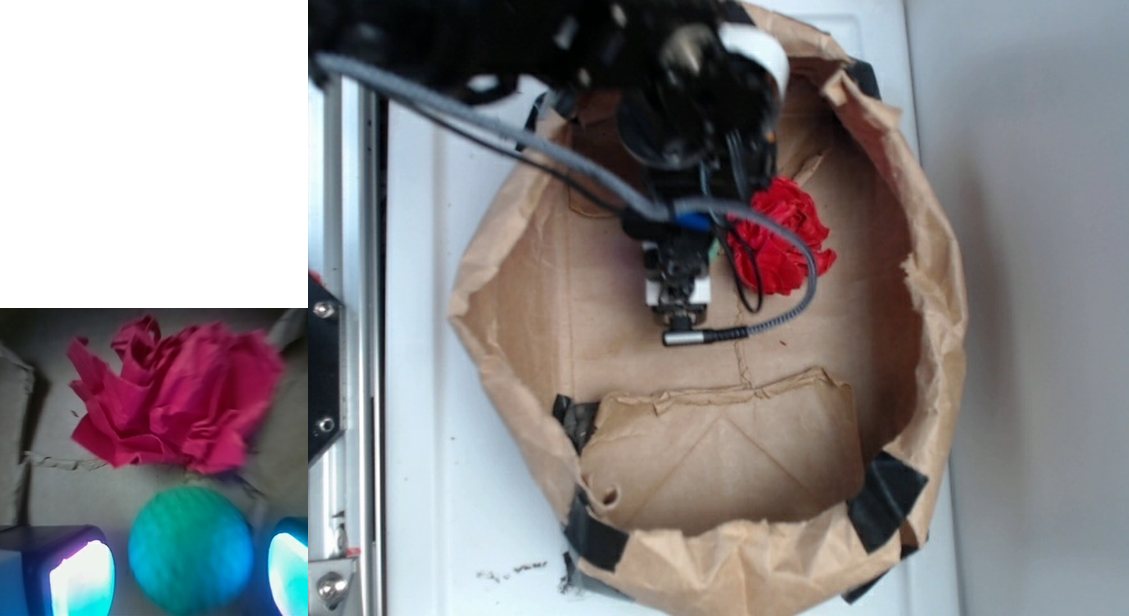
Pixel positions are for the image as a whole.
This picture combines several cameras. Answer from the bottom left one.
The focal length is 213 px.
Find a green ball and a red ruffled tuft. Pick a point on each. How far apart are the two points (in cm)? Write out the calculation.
Green ball: at (190, 548), depth ≈ 5.5 cm
Red ruffled tuft: at (176, 403), depth ≈ 5.4 cm
Offset in the image plane ≈ 3.8 cm
Depth offset = 5.5 − 5.4 = 0.1 cm
Straight-line distance = √(offset in the image plane² + depth offset²) = √(3.8² + 0.1²) = 3.8 cm
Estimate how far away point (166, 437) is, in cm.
6.2
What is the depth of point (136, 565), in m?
0.060
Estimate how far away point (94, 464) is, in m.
0.093
